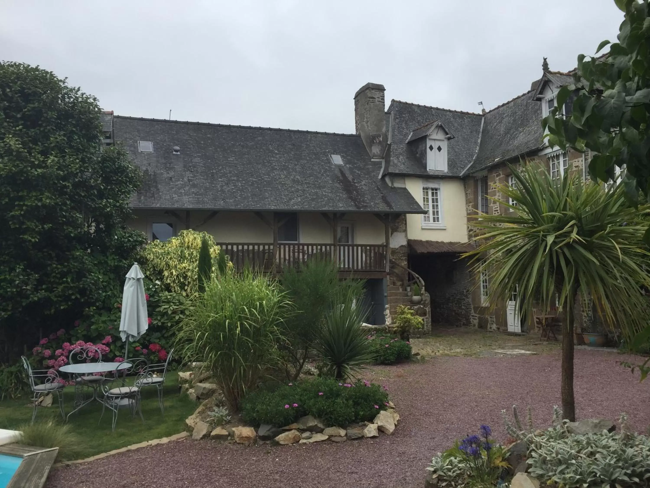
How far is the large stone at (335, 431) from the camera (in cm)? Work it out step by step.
Edge pixels: (322, 431), (346, 431)
True span: about 27.9 cm
Span in pixels = 346 - 322 = 24 px
Focal length: about 510 px
Depth = focal length * true span / span in pixels = 510 * 27.9 / 24 = 592.9 cm
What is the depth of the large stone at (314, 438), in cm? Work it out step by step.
Edge pixels: (299, 441), (328, 436)
True span: about 34.5 cm
Span in pixels = sqrt((328 - 299)^2 + (441 - 436)^2) = 29 px
Depth = focal length * true span / span in pixels = 510 * 34.5 / 29 = 606.7 cm
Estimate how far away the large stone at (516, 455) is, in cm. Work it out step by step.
Edge pixels: (517, 441), (513, 474)
True span: about 28.1 cm
Span in pixels = sqrt((517 - 513)^2 + (474 - 441)^2) = 33 px
Depth = focal length * true span / span in pixels = 510 * 28.1 / 33 = 434.3 cm
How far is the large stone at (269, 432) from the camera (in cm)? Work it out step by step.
Edge pixels: (257, 431), (282, 431)
True span: about 29.1 cm
Span in pixels = 282 - 257 = 25 px
Depth = focal length * true span / span in pixels = 510 * 29.1 / 25 = 593.6 cm
